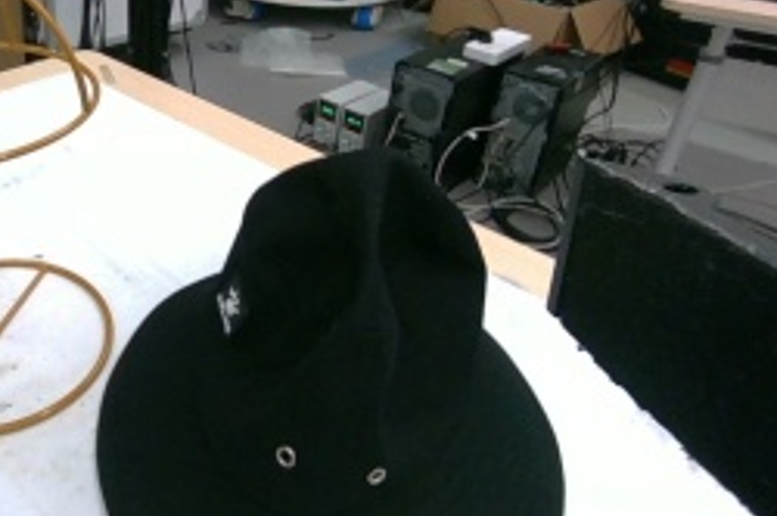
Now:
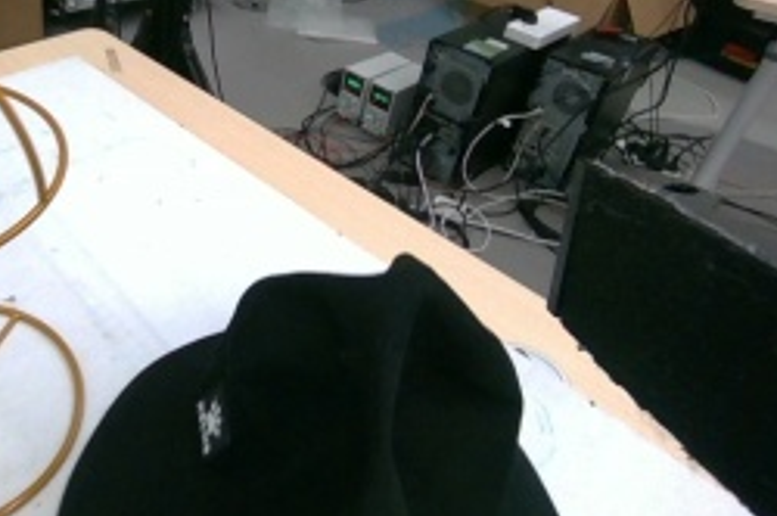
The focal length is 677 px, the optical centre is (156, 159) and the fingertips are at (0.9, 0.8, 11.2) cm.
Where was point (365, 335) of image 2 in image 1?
[351, 189]
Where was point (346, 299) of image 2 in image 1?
[334, 169]
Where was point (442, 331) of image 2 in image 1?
[413, 196]
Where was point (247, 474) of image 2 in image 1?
[261, 334]
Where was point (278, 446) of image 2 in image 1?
[288, 301]
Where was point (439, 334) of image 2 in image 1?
[410, 200]
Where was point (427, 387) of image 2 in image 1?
[406, 256]
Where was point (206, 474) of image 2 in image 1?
[230, 353]
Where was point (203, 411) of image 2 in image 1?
[222, 300]
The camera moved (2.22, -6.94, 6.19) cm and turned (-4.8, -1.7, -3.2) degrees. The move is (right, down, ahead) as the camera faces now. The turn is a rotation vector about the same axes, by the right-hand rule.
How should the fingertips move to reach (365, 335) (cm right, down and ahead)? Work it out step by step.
In image 1: (351, 189)
Lens distortion: small
Without the rotation = (351, 189) rotated by (4.8, 1.7, 3.2) degrees = (372, 144)
Disparity in y = 144 − 335 = -191 px
Pixels from centre = 144 − 159 = -15 px
Depth = (focal length × move down − pixels from centre × move ahead) ÷ disparity = (677 × (-6.94) − (-15) × 6.19) ÷ (-191) = (-4698.38 − (-92.85)) ÷ (-191) = -4605.53 ÷ (-191) = 24.1 cm
Right of the camera = (x − centre x) × depth ÷ focal length = (365 − 156) × 24.1 ÷ 677 = 7.4 cm
Down from the camera = (y − centre y) × depth ÷ focal length = (335 − 159) × 24.1 ÷ 677 = 6.3 cm
From the fingertips = (right, down, depth) − fingertips = (7.4, 6.3, 24.1) − (0.9, 0.8, 11.2) = (6.5, 5.5, 12.9) cm
If I closed now, would that point be between the fingertips? no
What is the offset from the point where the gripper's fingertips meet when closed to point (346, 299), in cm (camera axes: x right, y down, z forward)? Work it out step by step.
In image 1: (334, 169)
Lens distortion: small
Without the rotation = (334, 169) rotated by (4.8, 1.7, 3.2) degrees = (357, 123)
Disparity in y = 123 − 299 = -176 px
Pixels from centre = 123 − 159 = -36 px
Depth = (focal length × move down − pixels from centre × move ahead) ÷ disparity = (677 × (-6.94) − (-36) × 6.19) ÷ (-176) = (-4698.38 − (-222.84)) ÷ (-176) = -4475.54 ÷ (-176) = 25.4 cm
Right of the camera = (x − centre x) × depth ÷ focal length = (346 − 156) × 25.4 ÷ 677 = 7.1 cm
Down from the camera = (y − centre y) × depth ÷ focal length = (299 − 159) × 25.4 ÷ 677 = 5.3 cm
From the fingertips = (right, down, depth) − fingertips = (7.1, 5.3, 25.4) − (0.9, 0.8, 11.2) = (6.2, 4.5, 14.2) cm
If I closed now, would that point be between the fingertips? no
